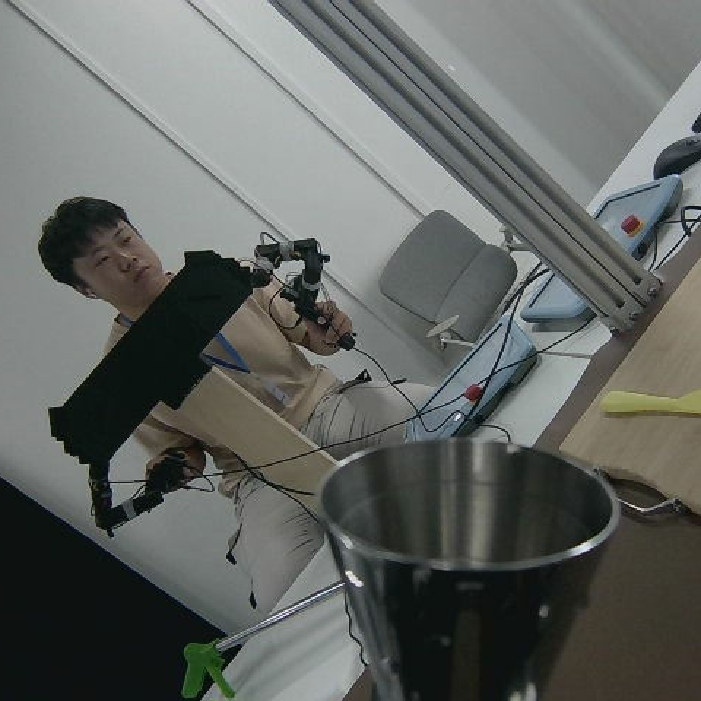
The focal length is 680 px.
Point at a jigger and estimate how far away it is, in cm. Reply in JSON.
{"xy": [434, 614], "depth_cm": 21.5}
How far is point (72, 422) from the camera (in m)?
1.161
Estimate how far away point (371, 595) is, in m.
0.225
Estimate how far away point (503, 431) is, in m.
1.051
